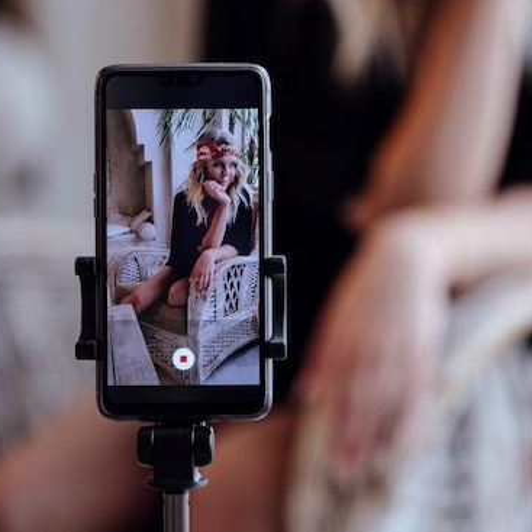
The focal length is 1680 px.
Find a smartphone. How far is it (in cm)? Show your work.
Position in the image: (184, 244)
Edge pixels: (181, 64), (187, 418)
Size in pixels = √((187 - 181)² + (418 - 64)²) = 354 px
True size ≈ 10.0 cm
Depth = focal length × true size / size in pixels = 1680 × 10.0 / 354 = 47.5 cm
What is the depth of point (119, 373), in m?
0.478
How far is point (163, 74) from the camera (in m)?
0.485
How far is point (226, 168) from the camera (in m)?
0.477
